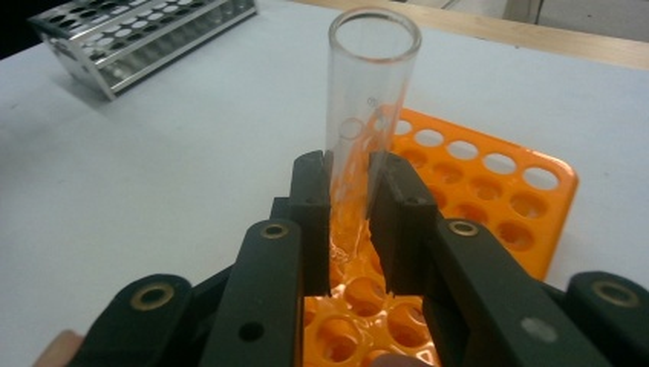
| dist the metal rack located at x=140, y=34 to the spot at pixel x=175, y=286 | 16.1 inches |
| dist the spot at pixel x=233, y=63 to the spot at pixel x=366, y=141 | 14.5 inches |
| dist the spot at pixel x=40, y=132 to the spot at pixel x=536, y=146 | 18.9 inches |
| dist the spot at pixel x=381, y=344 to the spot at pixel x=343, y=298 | 1.0 inches |
